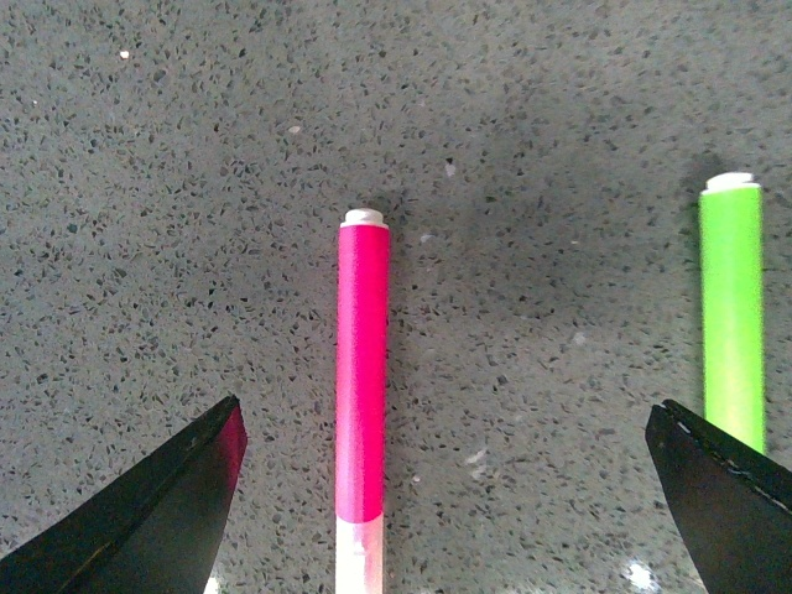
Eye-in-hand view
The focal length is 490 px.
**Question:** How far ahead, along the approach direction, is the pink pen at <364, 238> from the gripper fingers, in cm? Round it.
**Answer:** Approx. 6 centimetres

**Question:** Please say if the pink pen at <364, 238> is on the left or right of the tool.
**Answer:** Left

